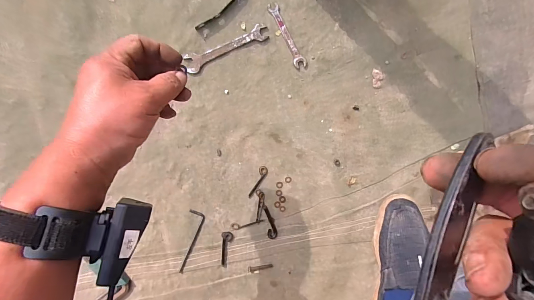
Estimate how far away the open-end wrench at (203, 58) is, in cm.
50.1
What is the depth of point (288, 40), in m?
0.507
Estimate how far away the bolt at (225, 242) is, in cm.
53.7
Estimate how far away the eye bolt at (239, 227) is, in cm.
53.9
